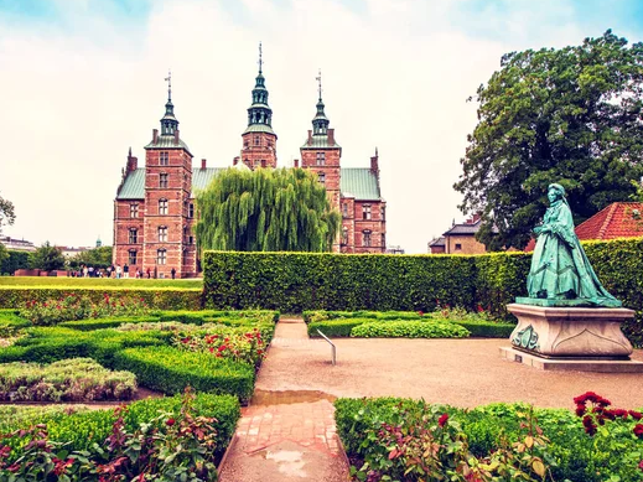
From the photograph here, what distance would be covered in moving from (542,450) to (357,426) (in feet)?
4.84

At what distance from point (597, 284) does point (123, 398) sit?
840 centimetres

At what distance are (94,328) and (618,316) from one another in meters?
11.3

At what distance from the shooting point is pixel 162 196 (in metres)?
44.4

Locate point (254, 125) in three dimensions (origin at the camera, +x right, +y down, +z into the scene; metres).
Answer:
(-7.20, -12.34, 45.95)

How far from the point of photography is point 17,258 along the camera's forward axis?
168ft

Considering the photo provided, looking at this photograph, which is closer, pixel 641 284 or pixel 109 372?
pixel 109 372

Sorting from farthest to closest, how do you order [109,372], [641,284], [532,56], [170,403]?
[532,56]
[641,284]
[109,372]
[170,403]

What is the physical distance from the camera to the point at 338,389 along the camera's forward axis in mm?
6409

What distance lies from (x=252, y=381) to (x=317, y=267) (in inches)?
446

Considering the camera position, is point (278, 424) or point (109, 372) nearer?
point (278, 424)

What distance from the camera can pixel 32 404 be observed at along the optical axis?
5414mm

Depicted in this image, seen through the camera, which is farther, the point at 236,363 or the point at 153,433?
the point at 236,363

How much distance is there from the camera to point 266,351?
31.0 feet

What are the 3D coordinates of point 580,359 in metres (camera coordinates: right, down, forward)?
(4.64, 2.14, 7.93)

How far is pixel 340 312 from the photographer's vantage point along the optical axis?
14.6 meters

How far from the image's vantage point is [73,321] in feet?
36.9

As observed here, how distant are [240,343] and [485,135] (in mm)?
19061

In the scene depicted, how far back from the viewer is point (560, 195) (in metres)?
8.73

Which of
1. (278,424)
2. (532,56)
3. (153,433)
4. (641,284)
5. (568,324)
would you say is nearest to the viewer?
(153,433)

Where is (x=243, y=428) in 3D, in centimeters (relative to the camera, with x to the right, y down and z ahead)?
(-87, 208, 478)

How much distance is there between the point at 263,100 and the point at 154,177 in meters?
14.1

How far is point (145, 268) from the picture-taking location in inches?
1722
